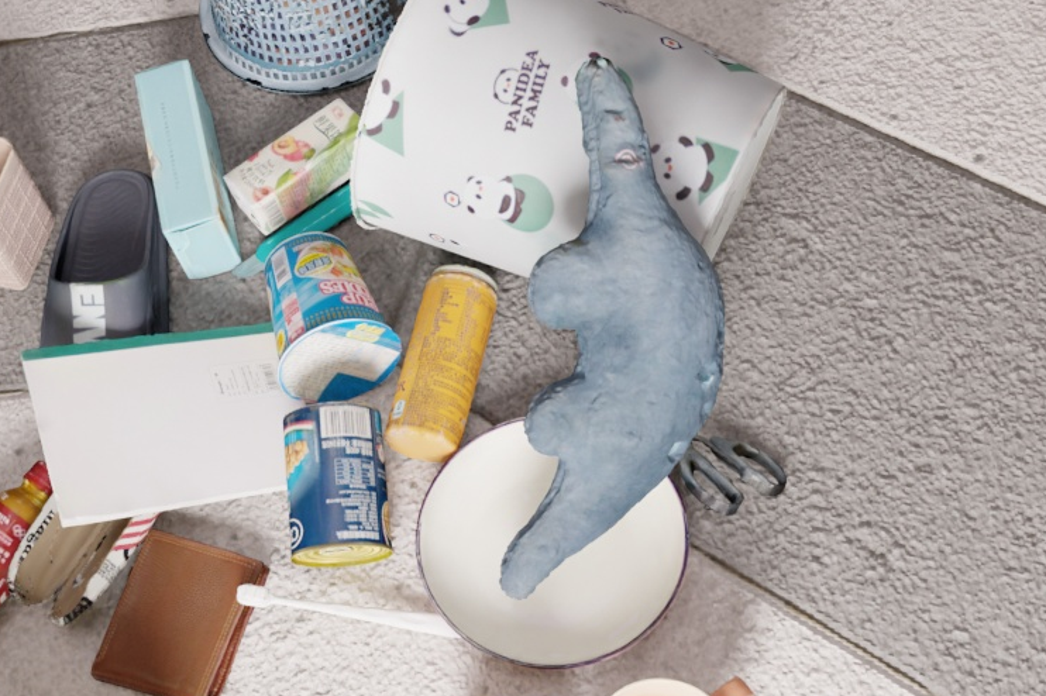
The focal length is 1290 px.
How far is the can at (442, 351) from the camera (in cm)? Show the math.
Opposite edges: (467, 265), (417, 460)
True size ≈ 15.4 cm
Size in the image = √((467 - 417)² + (460 - 265)²) = 201 px
Depth = focal length · true size / size in the image = 1290 · 15.4 / 201 = 98.8 cm
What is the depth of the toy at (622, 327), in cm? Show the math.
Opposite edges: (595, 57), (540, 584)
True size ≈ 34.6 cm
Size in the image = √((595 - 540)² + (584 - 57)²) = 530 px
Depth = focal length · true size / size in the image = 1290 · 34.6 / 530 = 84.2 cm
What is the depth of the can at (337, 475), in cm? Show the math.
Opposite edges: (332, 403), (341, 566)
True size ≈ 12.0 cm
Size in the image = √((341 - 332)² + (566 - 403)²) = 163 px
Depth = focal length · true size / size in the image = 1290 · 12.0 / 163 = 95.0 cm
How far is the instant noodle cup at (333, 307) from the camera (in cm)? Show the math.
Opposite edges: (325, 233), (325, 402)
True size ≈ 13.3 cm
Size in the image = 402 - 233 = 169 px
Depth = focal length · true size / size in the image = 1290 · 13.3 / 169 = 101.5 cm
